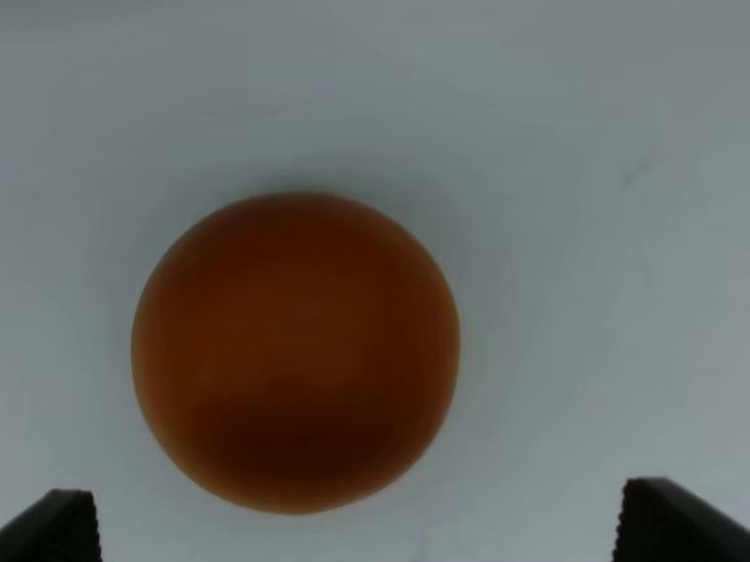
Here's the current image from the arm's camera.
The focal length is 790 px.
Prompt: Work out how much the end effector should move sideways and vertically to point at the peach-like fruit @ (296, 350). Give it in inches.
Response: 0.4 inches to the left / 0.7 inches up

